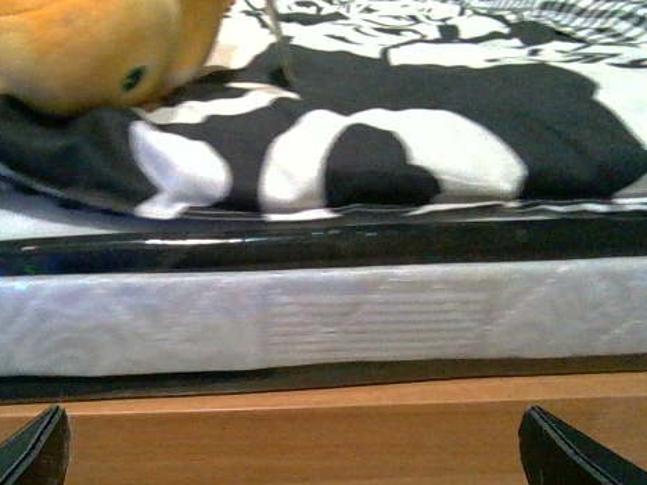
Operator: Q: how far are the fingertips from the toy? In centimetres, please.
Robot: 23.4cm
